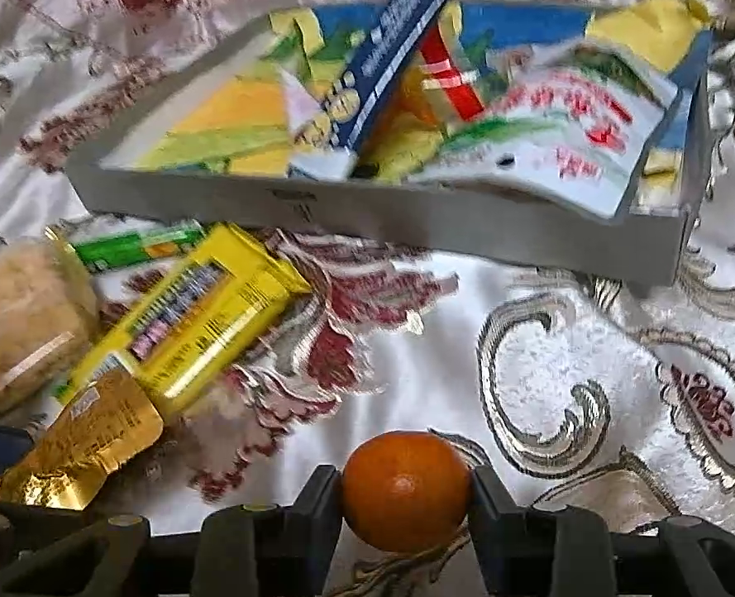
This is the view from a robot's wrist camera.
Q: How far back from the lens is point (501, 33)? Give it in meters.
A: 0.416 meters
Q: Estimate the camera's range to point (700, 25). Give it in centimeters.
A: 33.1 centimeters
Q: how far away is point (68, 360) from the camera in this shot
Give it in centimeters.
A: 25.3 centimeters
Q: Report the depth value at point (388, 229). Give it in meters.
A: 0.269 meters
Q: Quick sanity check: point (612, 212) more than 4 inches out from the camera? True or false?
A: True
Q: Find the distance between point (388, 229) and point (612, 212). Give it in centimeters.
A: 10.0 centimeters
